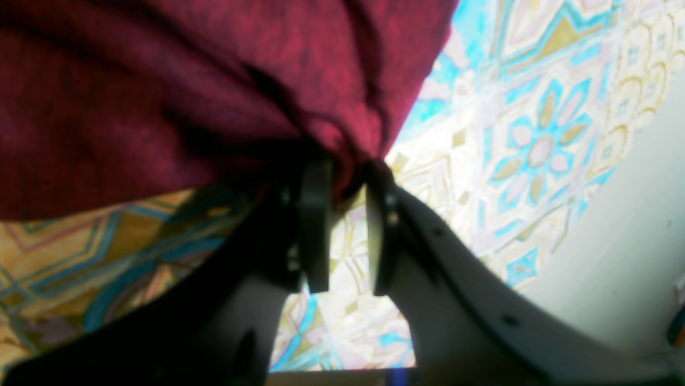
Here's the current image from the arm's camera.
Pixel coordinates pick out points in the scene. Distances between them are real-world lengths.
The distance separating the spot at x=90, y=129 and the spot at x=81, y=9 is roughly 0.027 metres.
The depth gap between the spot at x=515, y=305 and the farther spot at x=173, y=268 is 0.046 metres.
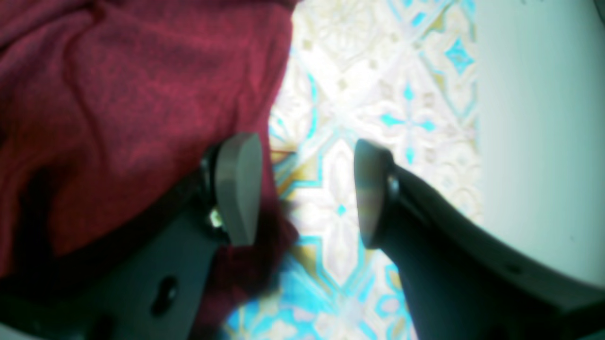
The distance separating the spot at x=193, y=51 and the spot at x=358, y=67 is roughly 0.103 metres.
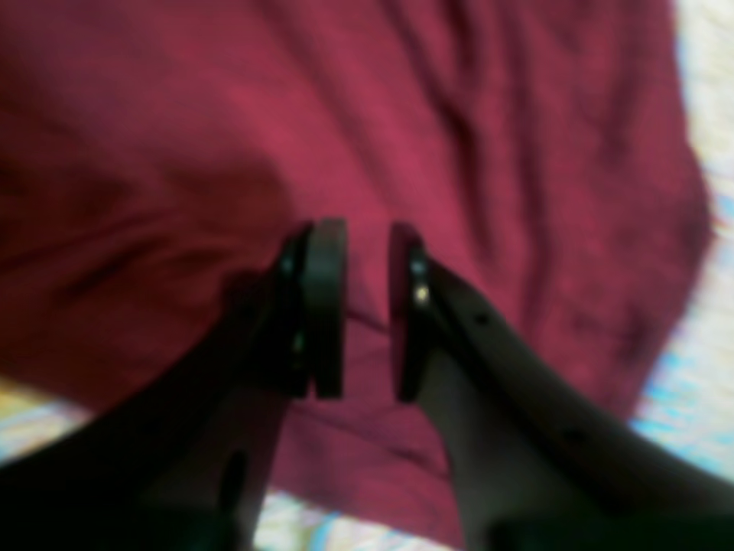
The distance separating the spot at x=227, y=249 and the spot at x=635, y=176 is roughly 0.210 metres.
